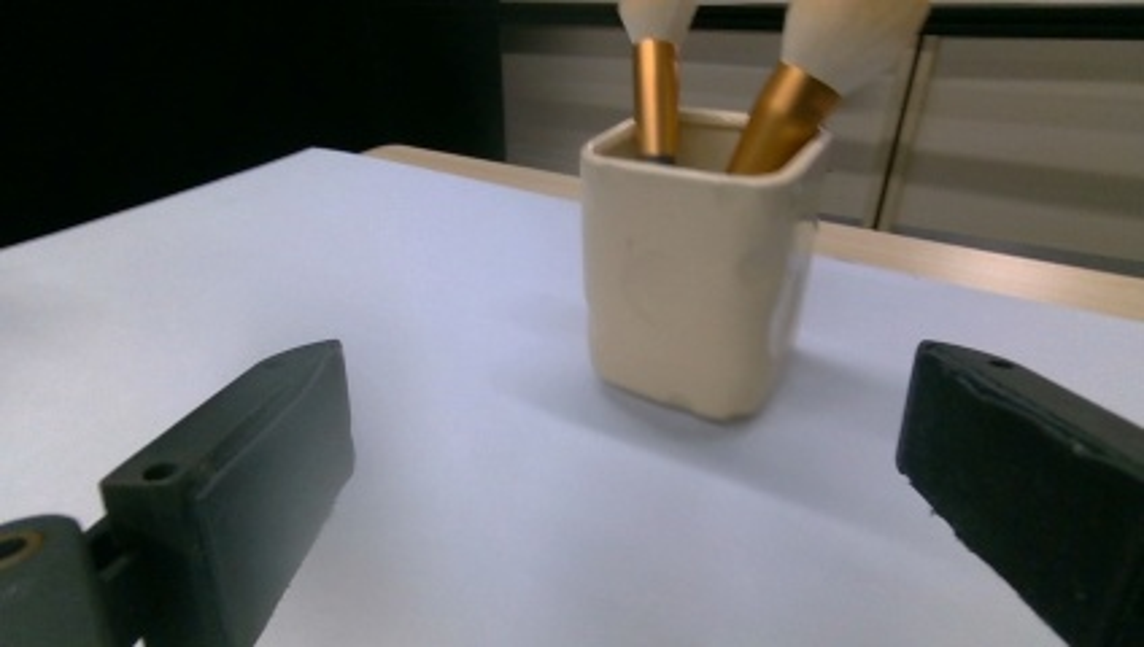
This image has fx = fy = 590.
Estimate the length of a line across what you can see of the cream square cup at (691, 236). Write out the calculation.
Real size: about 13.0 cm
Edges: (666, 403), (711, 110)
Size in the image = sqrt((711 - 666)^2 + (403 - 110)^2) = 296 px
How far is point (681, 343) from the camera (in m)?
0.226
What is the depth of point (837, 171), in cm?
135.9
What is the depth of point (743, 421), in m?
0.247
